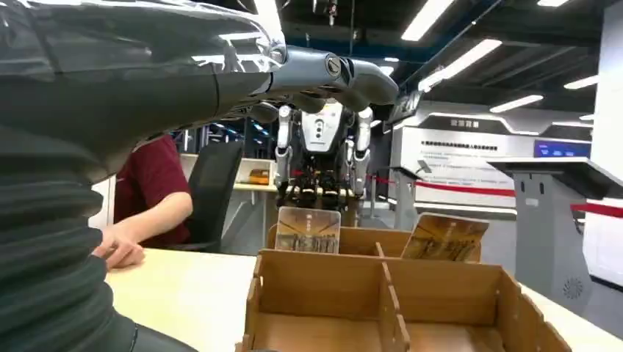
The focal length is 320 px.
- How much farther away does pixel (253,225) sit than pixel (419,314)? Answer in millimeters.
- 2979 millimeters
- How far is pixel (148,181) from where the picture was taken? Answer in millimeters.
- 797 millimeters
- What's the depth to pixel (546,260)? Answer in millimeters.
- 1324 millimeters
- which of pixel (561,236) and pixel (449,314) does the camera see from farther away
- pixel (561,236)
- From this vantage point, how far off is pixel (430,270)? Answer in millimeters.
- 255 millimeters
